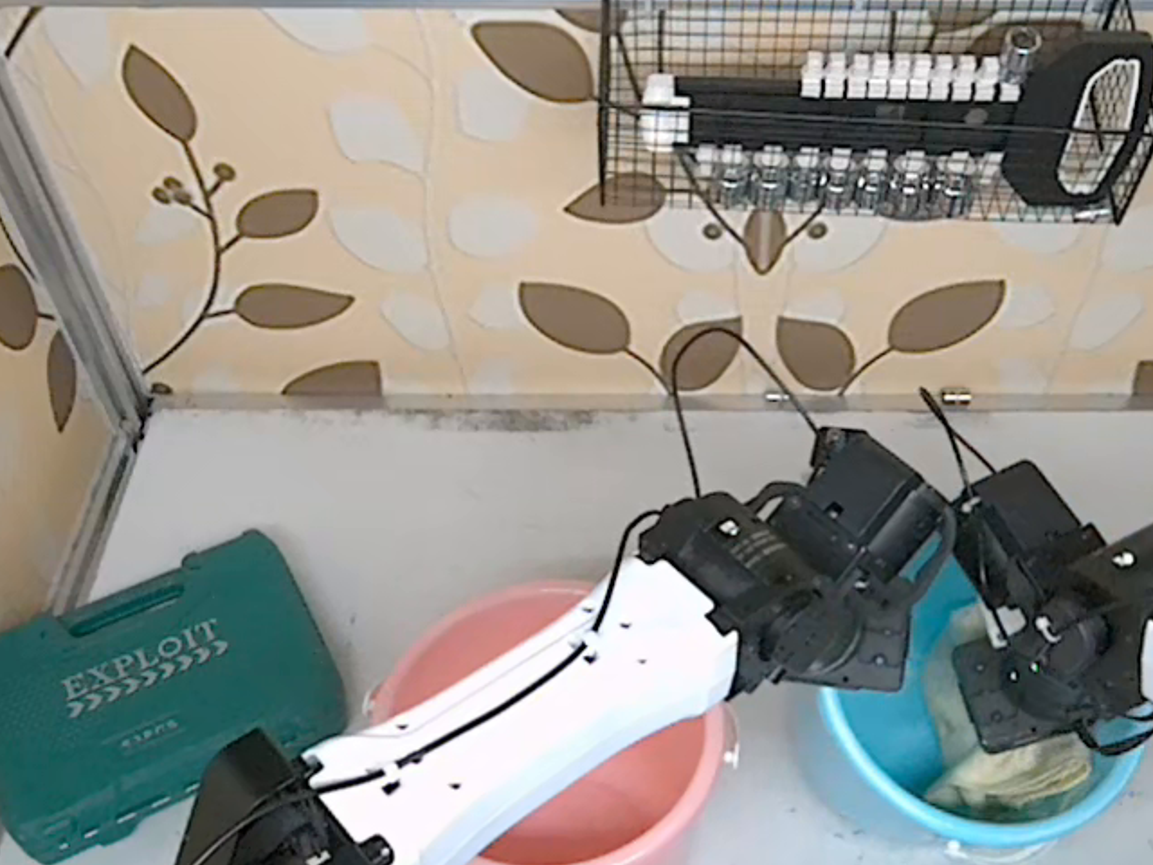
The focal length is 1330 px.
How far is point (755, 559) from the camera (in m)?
0.578
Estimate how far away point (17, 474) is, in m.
1.068
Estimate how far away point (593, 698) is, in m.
0.527
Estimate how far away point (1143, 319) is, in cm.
119.2
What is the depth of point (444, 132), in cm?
104.6
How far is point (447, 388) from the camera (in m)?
1.254
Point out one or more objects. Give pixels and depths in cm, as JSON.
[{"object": "green tool case", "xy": [98, 718], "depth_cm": 96.2}, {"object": "black socket holder rail", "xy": [921, 132], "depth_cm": 87.1}]
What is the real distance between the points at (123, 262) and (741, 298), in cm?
53.9
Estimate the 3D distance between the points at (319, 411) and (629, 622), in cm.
76.6
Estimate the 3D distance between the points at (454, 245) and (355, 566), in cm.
28.5
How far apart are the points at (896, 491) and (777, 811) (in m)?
0.413
